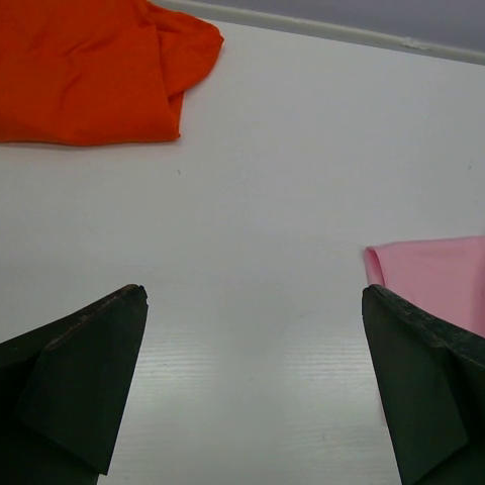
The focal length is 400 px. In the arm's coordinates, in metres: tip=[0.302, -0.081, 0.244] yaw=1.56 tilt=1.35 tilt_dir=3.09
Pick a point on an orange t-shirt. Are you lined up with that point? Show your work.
Orange t-shirt: pixel (82, 73)
Going straight down, the gripper lands at: (217, 377)
Error right in the image: about -0.162 m
Error up in the image: about 0.300 m
Image right, in the arm's axes = (cos(yaw), sin(yaw)) = (cos(1.56), sin(1.56)) = (0.011, 1.000)
Image up, in the arm's axes = (-sin(yaw), cos(yaw)) = (-1.000, 0.011)
Move = error right * image right + error up * image up = -0.162 * (0.011, 1.000) + 0.300 * (-1.000, 0.011) = (-0.302, -0.159) m
New position = tip + move = (0.302, -0.081) + (-0.302, -0.159) = (0.000, -0.240) m
Distance to move = sqrt((-0.302)^2 + (-0.159)^2) = 0.341 m
Lined up (within 0.02 m)? 0.341 >= 0.02, so no
